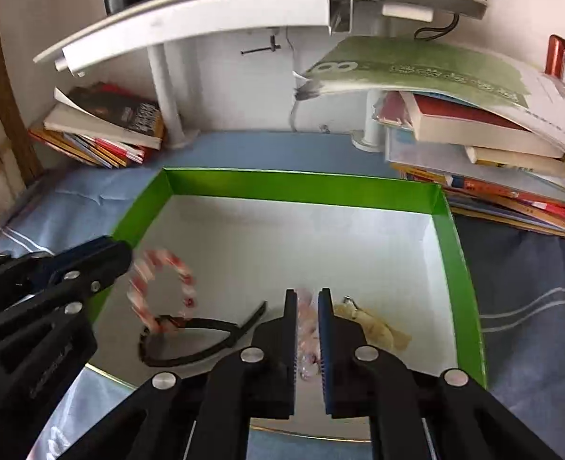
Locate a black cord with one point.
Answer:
(200,337)

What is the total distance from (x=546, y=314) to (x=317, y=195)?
24.8 cm

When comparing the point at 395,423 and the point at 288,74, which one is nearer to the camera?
the point at 395,423

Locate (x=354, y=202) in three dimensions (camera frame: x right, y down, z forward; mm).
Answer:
(65, -25, 255)

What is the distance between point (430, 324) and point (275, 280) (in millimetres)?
137

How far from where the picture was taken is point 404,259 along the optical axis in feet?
0.816

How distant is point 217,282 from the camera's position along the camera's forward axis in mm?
254

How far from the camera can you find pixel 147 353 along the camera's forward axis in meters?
0.198

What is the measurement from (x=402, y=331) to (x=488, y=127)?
0.182 meters

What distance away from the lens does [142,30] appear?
16.0 centimetres

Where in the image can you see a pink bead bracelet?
(307, 333)

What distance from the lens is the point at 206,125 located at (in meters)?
0.526

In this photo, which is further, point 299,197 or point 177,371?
point 299,197

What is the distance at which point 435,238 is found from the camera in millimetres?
224

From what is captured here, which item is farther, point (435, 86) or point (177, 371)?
point (177, 371)

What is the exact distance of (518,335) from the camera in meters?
0.174

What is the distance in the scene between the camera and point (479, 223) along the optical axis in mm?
262

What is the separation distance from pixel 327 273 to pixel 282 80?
347 millimetres

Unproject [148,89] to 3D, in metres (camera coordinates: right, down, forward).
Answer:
(-0.270, -0.271, 0.479)
